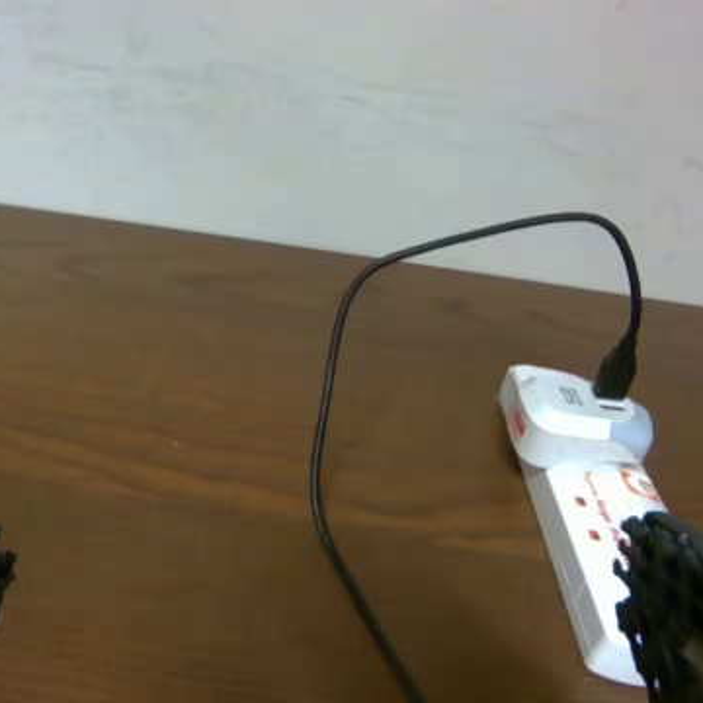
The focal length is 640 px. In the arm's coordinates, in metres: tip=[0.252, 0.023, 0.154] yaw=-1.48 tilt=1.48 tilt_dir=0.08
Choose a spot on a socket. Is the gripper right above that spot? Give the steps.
Socket: at (586, 528)
Spot straight below the gripper: below the image
Gap right in the image ≈ 0.151 m
Gap up in the image ≈ 0.156 m
Image right, in the arm's axes = (cos(yaw), sin(yaw)) = (cos(-1.48), sin(-1.48)) = (0.091, -0.996)
Image up, in the arm's axes = (-sin(yaw), cos(yaw)) = (0.996, 0.091)
Move = gap right · image right + gap up · image up = 0.151 · (0.091, -0.996) + 0.156 · (0.996, 0.091) = (0.169, -0.136) m
Goal = tip + move = (0.252, 0.023) + (0.169, -0.136) = (0.421, -0.113) m
Length of the move = √(0.169² + (-0.136)²) = 0.217 m
Lined up (within 0.02 m)? 0.217 ≥ 0.02, so no
